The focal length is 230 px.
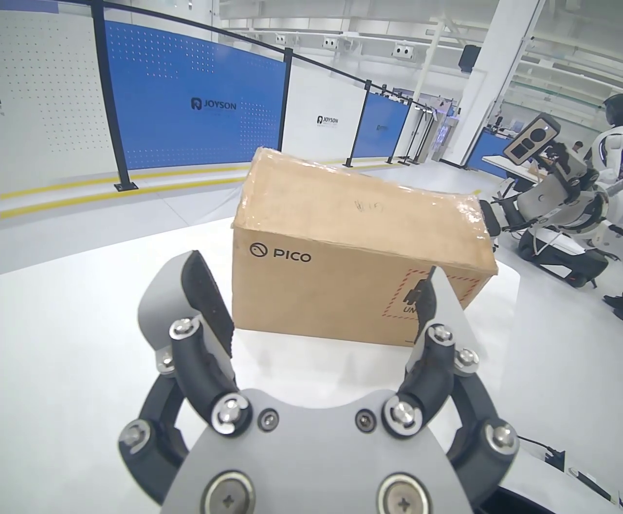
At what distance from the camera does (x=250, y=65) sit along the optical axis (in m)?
1.872

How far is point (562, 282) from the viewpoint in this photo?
1.989m

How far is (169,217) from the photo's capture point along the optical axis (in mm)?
1556

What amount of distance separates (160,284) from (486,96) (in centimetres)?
618.0

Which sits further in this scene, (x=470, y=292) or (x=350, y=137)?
(x=350, y=137)

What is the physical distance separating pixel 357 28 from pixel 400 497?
7.148 meters

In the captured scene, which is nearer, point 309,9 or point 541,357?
point 541,357

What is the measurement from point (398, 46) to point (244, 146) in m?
4.981

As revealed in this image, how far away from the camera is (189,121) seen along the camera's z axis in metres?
1.820

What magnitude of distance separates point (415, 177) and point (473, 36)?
3351 millimetres

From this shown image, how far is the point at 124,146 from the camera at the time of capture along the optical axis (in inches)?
64.26

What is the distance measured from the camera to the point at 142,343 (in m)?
0.276

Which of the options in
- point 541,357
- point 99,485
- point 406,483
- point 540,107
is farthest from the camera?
point 540,107

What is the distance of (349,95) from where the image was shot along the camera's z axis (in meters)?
2.800

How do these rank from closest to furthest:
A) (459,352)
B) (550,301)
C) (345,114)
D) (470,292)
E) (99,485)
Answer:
(459,352) → (99,485) → (470,292) → (550,301) → (345,114)

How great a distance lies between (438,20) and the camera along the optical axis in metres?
4.278

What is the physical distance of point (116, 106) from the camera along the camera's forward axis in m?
1.470

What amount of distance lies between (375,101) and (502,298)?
140.17 inches

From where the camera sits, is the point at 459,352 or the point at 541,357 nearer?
the point at 459,352

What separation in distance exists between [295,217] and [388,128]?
14.034 ft

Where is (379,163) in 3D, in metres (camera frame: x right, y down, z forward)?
(1.158, -1.728, 4.262)

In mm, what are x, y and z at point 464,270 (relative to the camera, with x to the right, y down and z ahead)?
(158, 14, 248)

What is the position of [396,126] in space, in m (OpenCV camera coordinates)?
(1.348, -2.226, 3.897)
